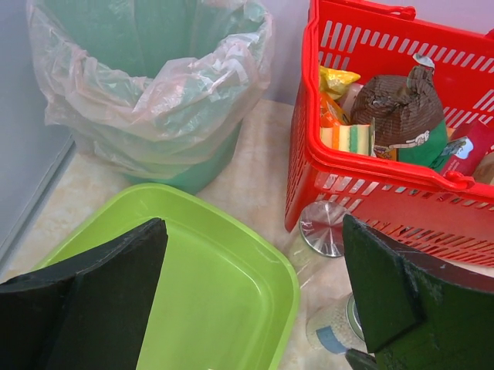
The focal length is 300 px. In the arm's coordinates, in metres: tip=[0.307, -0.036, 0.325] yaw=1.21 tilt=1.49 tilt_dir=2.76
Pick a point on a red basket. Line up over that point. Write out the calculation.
Red basket: at (440, 215)
Going straight down, the gripper lands at: (214, 331)
Gap right in the picture ≈ 0.254 m
Gap up in the picture ≈ 0.110 m
Picture right, in the arm's axes = (cos(yaw), sin(yaw)) = (cos(1.21), sin(1.21)) = (0.353, 0.936)
Picture up, in the arm's axes = (-sin(yaw), cos(yaw)) = (-0.936, 0.353)
Move = gap right × picture right + gap up × picture up = 0.254 × (0.353, 0.936) + 0.110 × (-0.936, 0.353) = (-0.013, 0.277) m
Goal = tip + move = (0.307, -0.036) + (-0.013, 0.277) = (0.294, 0.241) m
Distance to move = √((-0.013)² + 0.277²) = 0.277 m
Lined up before moving (within 0.02 m)? 0.277 ≥ 0.02, so no
